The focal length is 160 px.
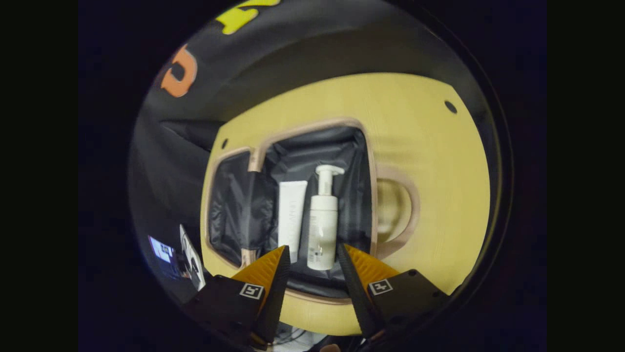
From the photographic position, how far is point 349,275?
98mm

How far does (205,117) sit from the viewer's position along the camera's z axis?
42.2cm

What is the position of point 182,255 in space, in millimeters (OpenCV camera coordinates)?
(-557, 323, 470)

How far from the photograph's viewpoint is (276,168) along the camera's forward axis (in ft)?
1.066

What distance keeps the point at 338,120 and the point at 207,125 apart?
0.496 m

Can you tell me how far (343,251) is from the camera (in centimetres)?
13.3

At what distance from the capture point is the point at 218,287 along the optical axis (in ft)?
0.216

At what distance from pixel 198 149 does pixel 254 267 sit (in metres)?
0.647

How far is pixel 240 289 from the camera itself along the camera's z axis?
2.72 inches

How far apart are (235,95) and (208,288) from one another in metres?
0.589

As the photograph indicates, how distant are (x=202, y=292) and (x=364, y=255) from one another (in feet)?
0.407

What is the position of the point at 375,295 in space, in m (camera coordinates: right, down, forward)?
(0.035, 0.063, 0.063)

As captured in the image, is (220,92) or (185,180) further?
(185,180)

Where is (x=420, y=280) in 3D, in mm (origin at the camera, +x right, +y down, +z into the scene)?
(66, 62, 64)

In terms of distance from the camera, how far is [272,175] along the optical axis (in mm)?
324

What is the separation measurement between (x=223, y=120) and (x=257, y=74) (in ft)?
0.750

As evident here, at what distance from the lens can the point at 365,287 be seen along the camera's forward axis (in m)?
0.078

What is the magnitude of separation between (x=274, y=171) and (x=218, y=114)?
0.385m

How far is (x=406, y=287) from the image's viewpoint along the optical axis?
2.44 inches
